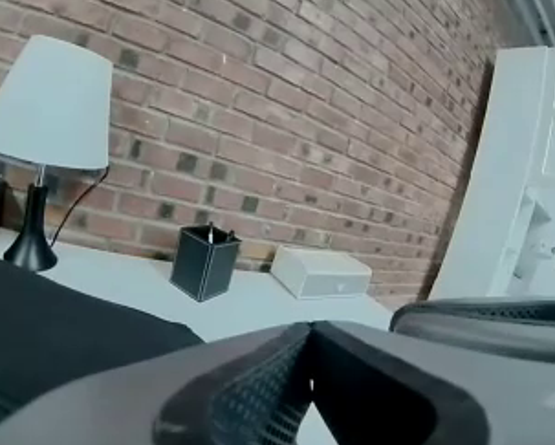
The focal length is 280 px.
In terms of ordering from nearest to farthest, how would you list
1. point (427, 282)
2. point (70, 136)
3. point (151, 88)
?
point (70, 136), point (151, 88), point (427, 282)

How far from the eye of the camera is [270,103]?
0.643 m

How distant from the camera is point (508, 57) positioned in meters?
0.898

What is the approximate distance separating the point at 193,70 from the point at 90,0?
10.46 inches

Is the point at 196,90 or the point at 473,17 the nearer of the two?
the point at 196,90

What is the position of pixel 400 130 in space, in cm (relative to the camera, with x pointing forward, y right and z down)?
(86.5, 42.4, -31.3)

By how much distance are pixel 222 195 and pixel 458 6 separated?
49.30 inches

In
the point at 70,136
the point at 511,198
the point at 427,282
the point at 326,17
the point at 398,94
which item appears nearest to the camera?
the point at 70,136

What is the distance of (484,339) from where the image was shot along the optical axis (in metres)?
0.079

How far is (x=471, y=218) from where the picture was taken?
40.92 inches

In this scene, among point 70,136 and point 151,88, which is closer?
point 70,136

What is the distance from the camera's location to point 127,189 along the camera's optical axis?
567 mm

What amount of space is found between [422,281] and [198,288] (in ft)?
3.611

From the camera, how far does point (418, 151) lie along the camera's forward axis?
938 mm

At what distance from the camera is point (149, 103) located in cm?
52.9

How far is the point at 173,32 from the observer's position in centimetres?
49.5

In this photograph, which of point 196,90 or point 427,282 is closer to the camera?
point 196,90

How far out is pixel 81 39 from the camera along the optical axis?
1.394 feet

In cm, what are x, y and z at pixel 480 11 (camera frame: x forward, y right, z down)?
(90.0, 97.6, -100.5)

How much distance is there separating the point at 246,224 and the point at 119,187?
314 millimetres

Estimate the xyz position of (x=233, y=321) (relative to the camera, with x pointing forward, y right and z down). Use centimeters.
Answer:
(48.9, -7.9, 17.7)

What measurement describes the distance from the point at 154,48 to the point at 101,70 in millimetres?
197

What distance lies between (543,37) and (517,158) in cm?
171.0
